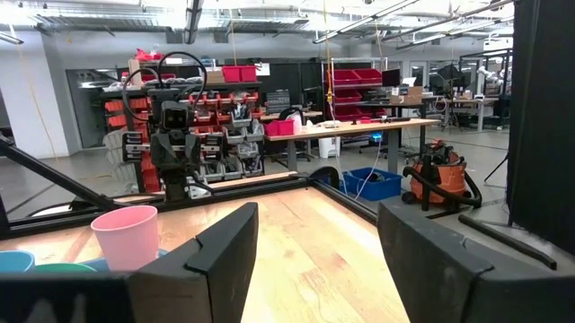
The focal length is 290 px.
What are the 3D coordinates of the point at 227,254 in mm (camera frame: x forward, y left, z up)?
(69, 14, -22)

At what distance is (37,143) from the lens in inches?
189.57

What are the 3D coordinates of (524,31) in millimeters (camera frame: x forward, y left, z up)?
(1819, -1489, 829)

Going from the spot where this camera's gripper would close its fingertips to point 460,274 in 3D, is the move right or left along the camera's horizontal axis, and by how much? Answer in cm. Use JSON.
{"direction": "right", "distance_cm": 2.7}

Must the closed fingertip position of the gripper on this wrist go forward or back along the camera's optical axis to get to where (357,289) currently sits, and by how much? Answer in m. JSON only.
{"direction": "forward", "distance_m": 0.286}

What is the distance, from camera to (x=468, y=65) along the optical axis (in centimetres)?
508.8

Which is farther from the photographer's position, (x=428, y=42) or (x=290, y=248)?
(x=428, y=42)

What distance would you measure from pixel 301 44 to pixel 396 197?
356.7cm

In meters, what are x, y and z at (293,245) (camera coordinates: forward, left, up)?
(0.520, -0.009, -0.147)

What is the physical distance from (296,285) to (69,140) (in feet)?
19.692

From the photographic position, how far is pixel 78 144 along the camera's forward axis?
5.196 metres

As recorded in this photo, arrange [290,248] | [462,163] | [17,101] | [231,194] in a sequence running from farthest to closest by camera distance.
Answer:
[17,101] > [462,163] > [231,194] > [290,248]

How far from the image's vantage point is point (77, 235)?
60.1 cm

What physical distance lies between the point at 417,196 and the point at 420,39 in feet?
12.774

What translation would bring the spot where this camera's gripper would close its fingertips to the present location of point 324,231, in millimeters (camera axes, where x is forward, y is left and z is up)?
(455, -60, -115)

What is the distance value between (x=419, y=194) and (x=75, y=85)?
227.13 inches

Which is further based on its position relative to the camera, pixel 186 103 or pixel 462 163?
pixel 462 163

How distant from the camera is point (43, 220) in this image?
650 millimetres

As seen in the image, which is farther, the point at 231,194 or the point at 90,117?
the point at 90,117

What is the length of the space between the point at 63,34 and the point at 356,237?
20.971 feet

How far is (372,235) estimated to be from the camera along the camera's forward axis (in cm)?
53.8

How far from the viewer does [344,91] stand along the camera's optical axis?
3.745m

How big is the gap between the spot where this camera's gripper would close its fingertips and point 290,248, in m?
0.422

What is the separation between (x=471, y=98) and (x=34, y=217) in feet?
18.274

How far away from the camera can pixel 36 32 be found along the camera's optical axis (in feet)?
15.198

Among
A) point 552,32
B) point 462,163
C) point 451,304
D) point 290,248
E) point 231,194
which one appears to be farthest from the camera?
point 462,163

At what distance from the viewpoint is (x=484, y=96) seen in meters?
4.729
